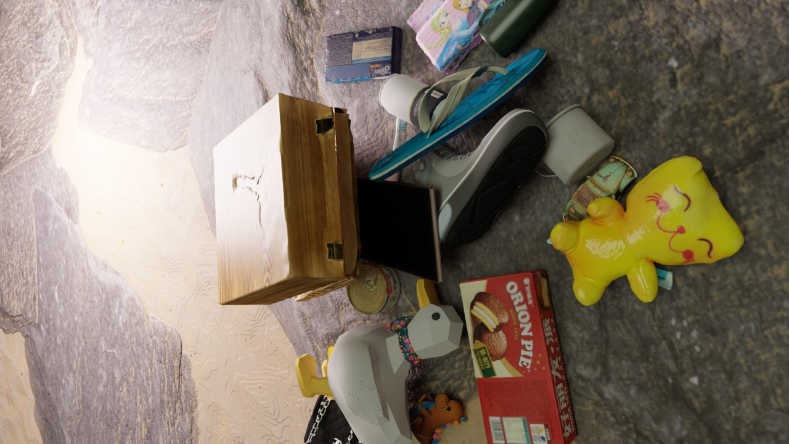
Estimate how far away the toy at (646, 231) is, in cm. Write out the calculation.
Edges: (572, 283), (720, 199)
Real size: about 20.4 cm
Size in pixels = sqrt((720 - 572)^2 + (283 - 199)^2) = 170 px
Focal length: about 570 px
Distance = focal length * real size / size in pixels = 570 * 20.4 / 170 = 68.4 cm
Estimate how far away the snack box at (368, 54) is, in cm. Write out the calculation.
Edges: (326, 58), (401, 51)
Real size: about 12.8 cm
Size in pixels = sqrt((401 - 326)^2 + (58 - 51)^2) = 75 px
Distance = focal length * real size / size in pixels = 570 * 12.8 / 75 = 97.3 cm
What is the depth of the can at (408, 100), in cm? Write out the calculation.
Edges: (383, 81), (439, 110)
Real size: about 9.7 cm
Size in pixels = sqrt((439 - 383)^2 + (110 - 81)^2) = 63 px
Distance = focal length * real size / size in pixels = 570 * 9.7 / 63 = 87.8 cm
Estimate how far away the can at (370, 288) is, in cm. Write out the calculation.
Edges: (346, 288), (400, 288)
Real size: about 9.1 cm
Size in pixels = 400 - 346 = 54 px
Distance = focal length * real size / size in pixels = 570 * 9.1 / 54 = 96.1 cm
